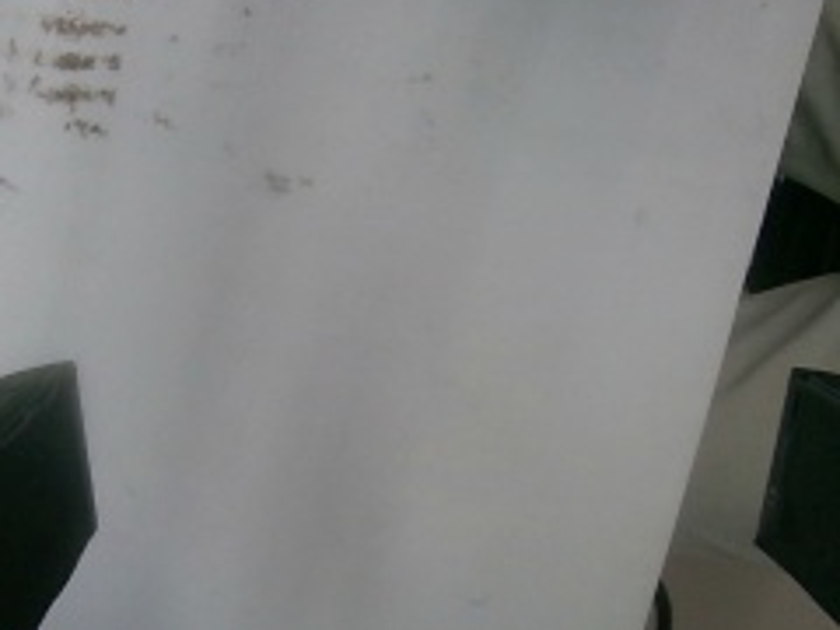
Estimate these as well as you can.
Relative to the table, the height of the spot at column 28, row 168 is 0.0 in.
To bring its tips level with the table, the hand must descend 6.0 in.
